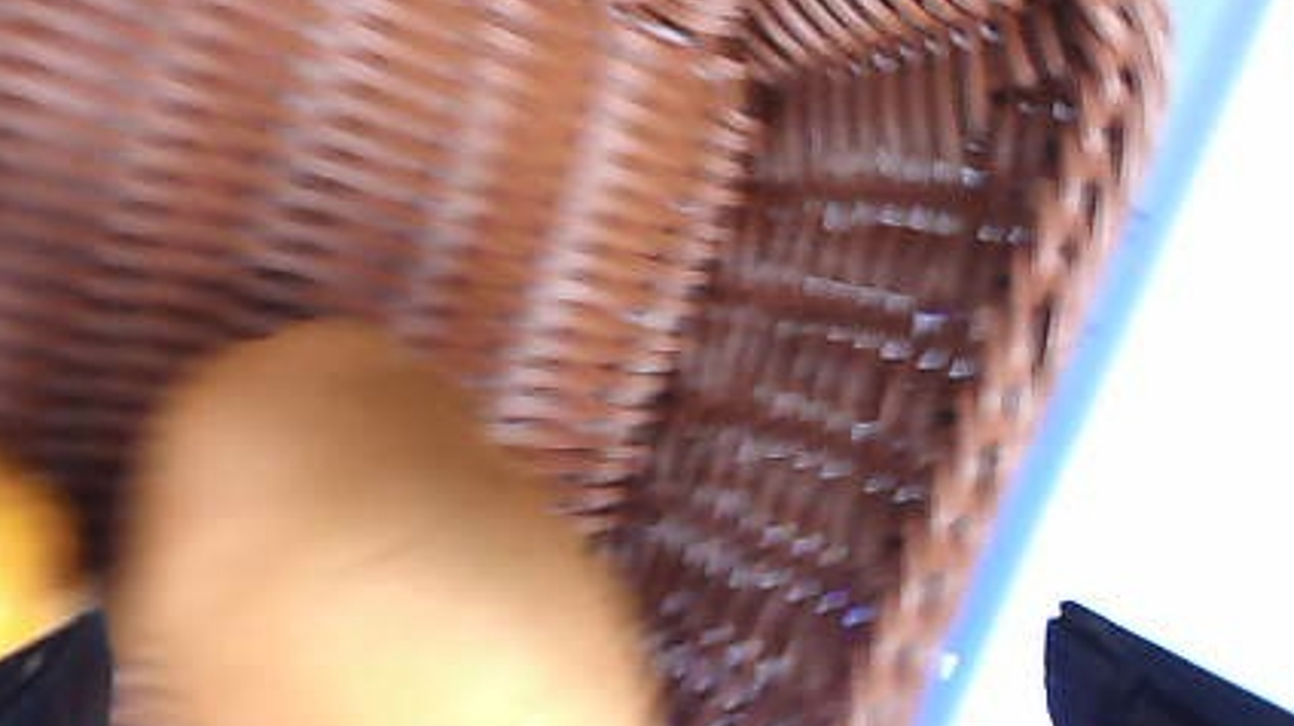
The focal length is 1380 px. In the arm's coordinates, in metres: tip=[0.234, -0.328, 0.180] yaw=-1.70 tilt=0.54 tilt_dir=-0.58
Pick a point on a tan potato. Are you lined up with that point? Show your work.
Tan potato: pixel (379, 617)
Spot straight below the gripper: (452, 618)
Error right in the image ≈ -0.011 m
Error up in the image ≈ 0.000 m
Image right, in the arm's axes = (cos(yaw), sin(yaw)) = (cos(-1.70), sin(-1.70)) = (-0.129, -0.992)
Image up, in the arm's axes = (-sin(yaw), cos(yaw)) = (0.992, -0.129)
Move = error right × image right + error up × image up = -0.011 × (-0.129, -0.992) + 0.000 × (0.992, -0.129) = (0.001, 0.011) m
Goal = tip + move = (0.234, -0.328) + (0.001, 0.011) = (0.235, -0.317) m
Distance to move = √(0.001² + 0.011²) = 0.011 m
Lined up (within 0.02 m)? 0.011 < 0.02, so yes
